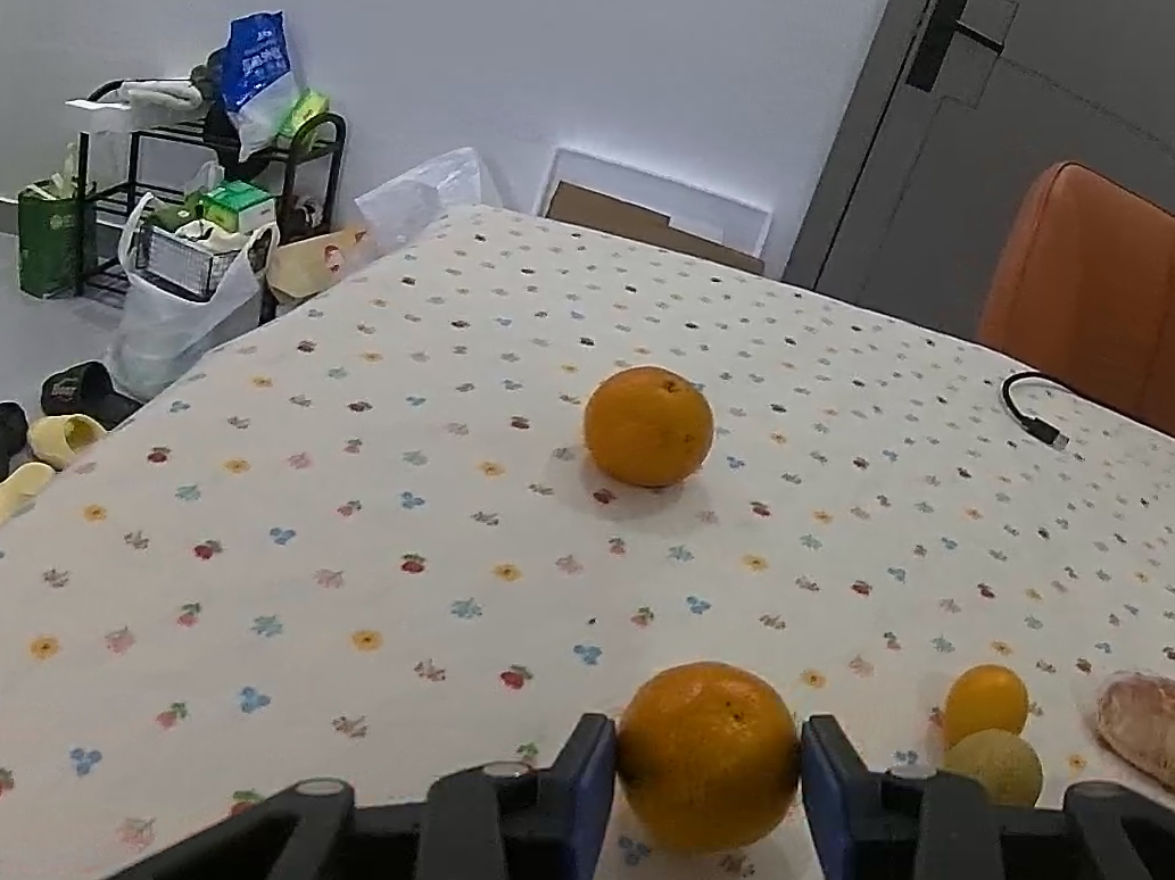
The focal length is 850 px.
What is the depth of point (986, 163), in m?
1.525
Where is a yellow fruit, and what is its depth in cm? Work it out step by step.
Pixel: (705, 731)
Opposite edges: (708, 663), (708, 851)
Size in pixels = 851 - 663 = 188 px
Actual size ≈ 3.4 cm
Distance from the camera = focal length × actual size / size in pixels = 850 × 3.4 / 188 = 15.4 cm
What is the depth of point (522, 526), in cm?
24.4
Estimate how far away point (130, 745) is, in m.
0.140
